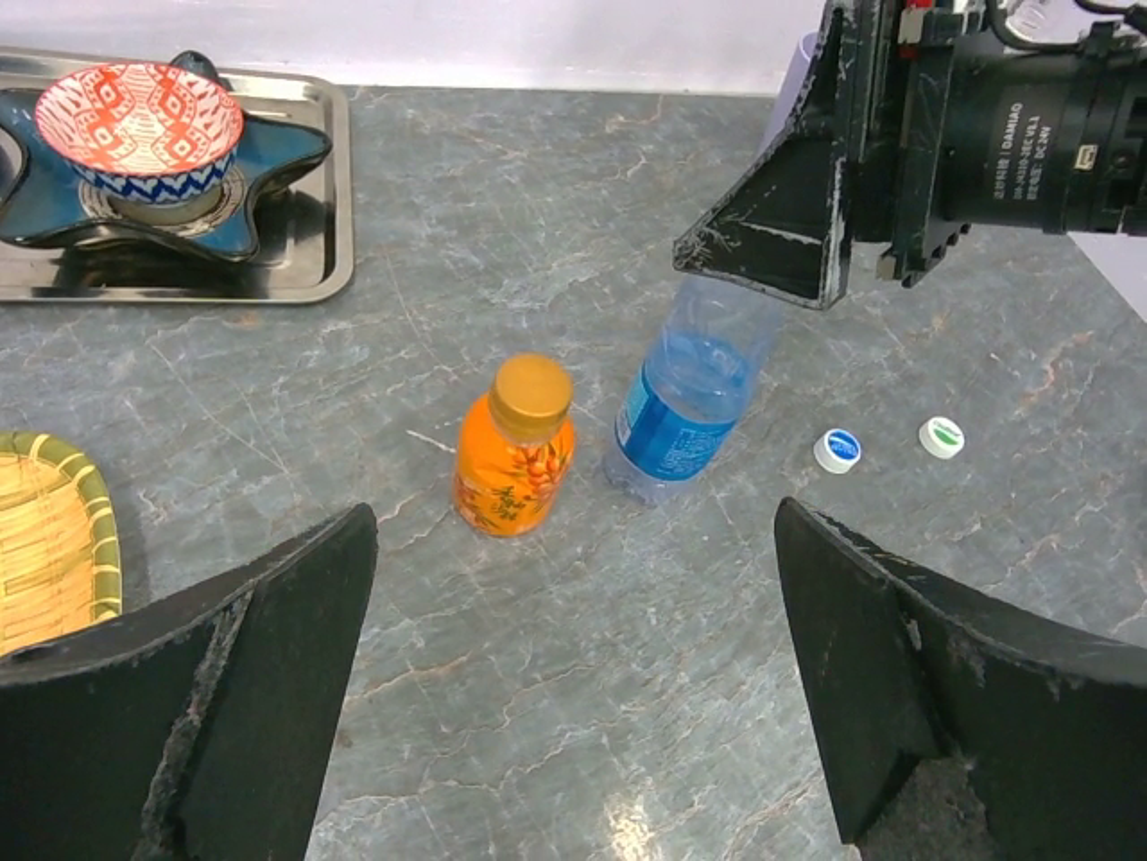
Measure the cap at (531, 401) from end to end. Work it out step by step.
Real size ≈ 4.3 cm
Edges: (531, 354), (531, 440)
Apparent size = 440 - 354 = 86 px
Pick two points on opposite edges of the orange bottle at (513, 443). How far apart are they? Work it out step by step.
Real size ≈ 6.0 cm
Edges: (463, 421), (567, 467)
Apparent size = √((567 - 463)² + (467 - 421)²) = 114 px
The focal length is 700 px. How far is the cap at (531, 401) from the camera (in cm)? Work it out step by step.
Depth = focal length · real size / apparent size = 700 · 4.3 / 86 = 35.0 cm
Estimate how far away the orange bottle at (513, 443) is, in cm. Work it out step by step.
Depth = focal length · real size / apparent size = 700 · 6.0 / 114 = 36.8 cm
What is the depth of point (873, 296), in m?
0.634
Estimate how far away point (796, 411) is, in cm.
53.7
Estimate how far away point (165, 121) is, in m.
0.491
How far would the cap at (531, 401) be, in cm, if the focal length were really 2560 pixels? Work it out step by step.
Depth = focal length · real size / apparent size = 2560 · 4.3 / 86 = 128.0 cm
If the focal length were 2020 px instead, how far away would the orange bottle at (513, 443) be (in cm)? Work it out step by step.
Depth = focal length · real size / apparent size = 2020 · 6.0 / 114 = 106.3 cm
